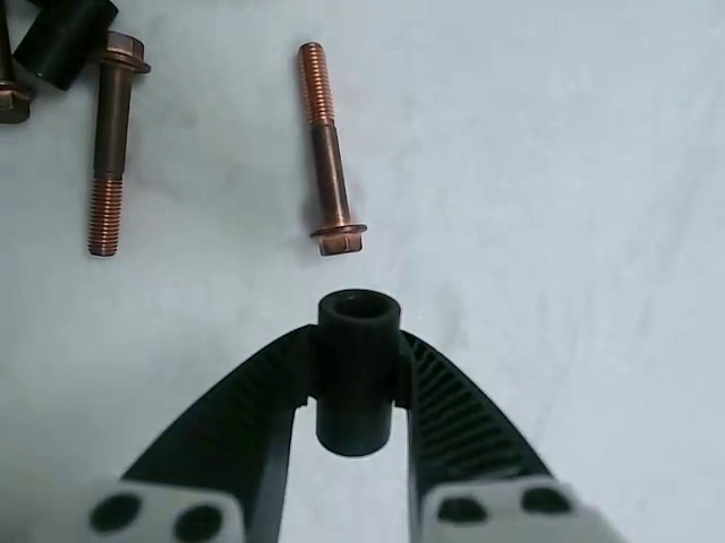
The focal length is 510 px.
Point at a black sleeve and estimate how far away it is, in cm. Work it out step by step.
Pixel: (357, 396)
Endpoints: (357, 456), (362, 290)
Size in the image = √((362 - 357)² + (456 - 290)²) = 166 px
Physical size ≈ 4.4 cm
Depth = focal length × physical size / size in the image = 510 × 4.4 / 166 = 13.5 cm
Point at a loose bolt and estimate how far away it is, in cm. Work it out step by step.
Pixel: (329, 147)
Endpoints: (298, 61), (344, 253)
Size in the image = √((344 - 298)² + (253 - 61)²) = 197 px
Physical size ≈ 7.2 cm
Depth = focal length × physical size / size in the image = 510 × 7.2 / 197 = 18.6 cm
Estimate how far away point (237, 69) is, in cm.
18.4
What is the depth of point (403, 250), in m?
0.19
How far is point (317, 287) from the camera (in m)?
0.19
